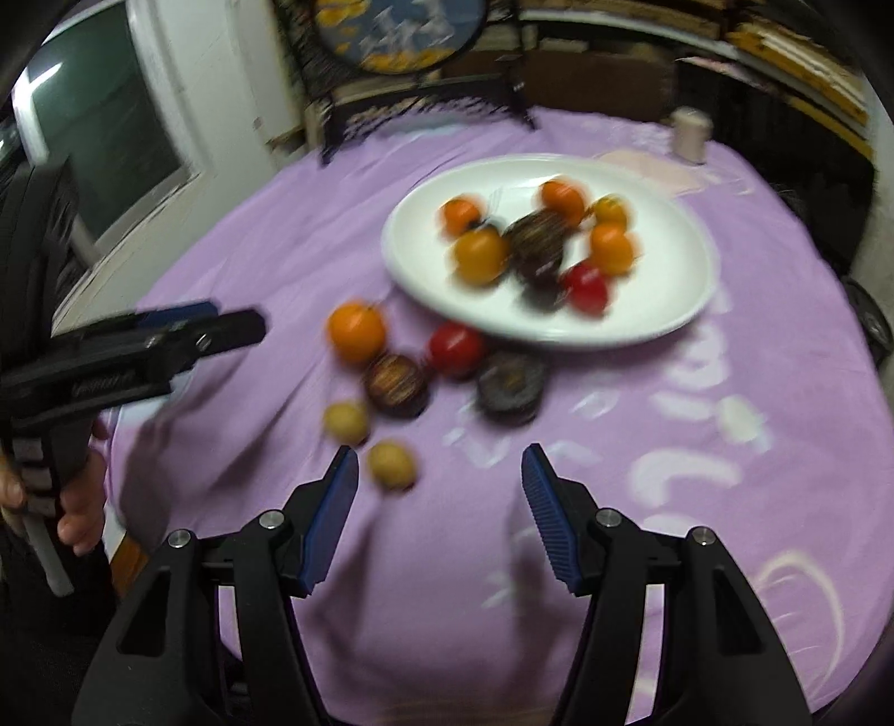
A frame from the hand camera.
How far is the plate at x=671, y=281 from where the picture was taken? Report lengths in cm. Approximately 20.3 cm
would the tomato at x=457, y=349 be more than 2 cm across
Answer yes or no. Yes
Depth estimate for the tomato at x=457, y=349, please. Report lengths in cm. Approximately 17.8 cm
What distance separates the plate at x=671, y=281 from the tomato at x=457, y=349? Report lengths in cm. Approximately 16.8 cm
